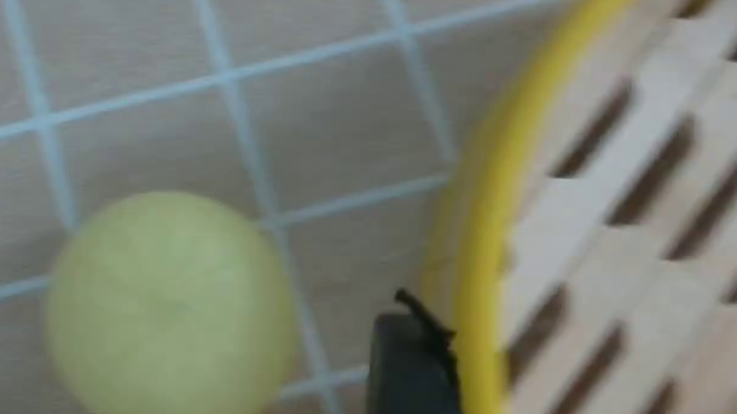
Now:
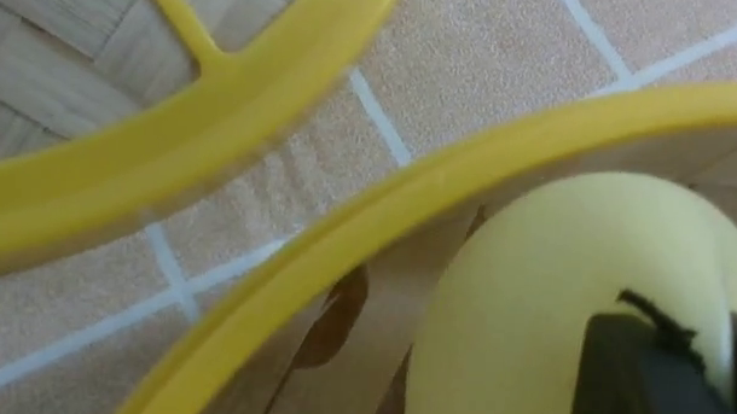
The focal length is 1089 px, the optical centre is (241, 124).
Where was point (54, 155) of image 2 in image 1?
out of view
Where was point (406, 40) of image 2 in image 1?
out of view
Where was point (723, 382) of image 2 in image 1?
on the gripper
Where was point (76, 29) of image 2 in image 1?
out of view
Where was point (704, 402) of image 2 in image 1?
on the gripper
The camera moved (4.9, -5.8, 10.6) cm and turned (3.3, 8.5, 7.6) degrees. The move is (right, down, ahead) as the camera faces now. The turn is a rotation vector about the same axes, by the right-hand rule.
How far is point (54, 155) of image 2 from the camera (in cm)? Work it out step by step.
Match in image 1: out of view, so can't triangulate
Depth by eye ≈ 17.8 cm
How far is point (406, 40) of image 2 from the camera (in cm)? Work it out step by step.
Match in image 1: out of view, so can't triangulate
Depth by eye ≈ 22.0 cm
